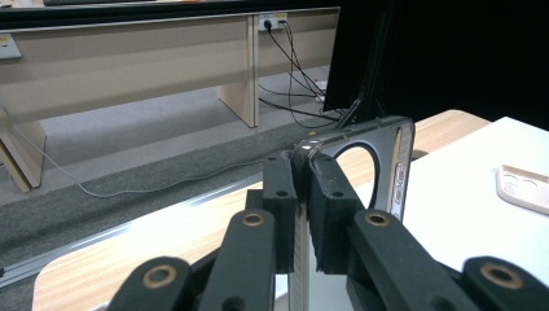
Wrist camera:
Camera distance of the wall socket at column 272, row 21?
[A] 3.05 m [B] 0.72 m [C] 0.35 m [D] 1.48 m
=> [D]
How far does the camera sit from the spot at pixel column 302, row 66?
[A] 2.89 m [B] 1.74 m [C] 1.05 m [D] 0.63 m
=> [B]
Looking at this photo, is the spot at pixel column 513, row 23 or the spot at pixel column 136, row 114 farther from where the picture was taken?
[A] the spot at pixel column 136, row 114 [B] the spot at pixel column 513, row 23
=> [A]
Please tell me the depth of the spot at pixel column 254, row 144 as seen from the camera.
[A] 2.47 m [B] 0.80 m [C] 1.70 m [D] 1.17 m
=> [C]
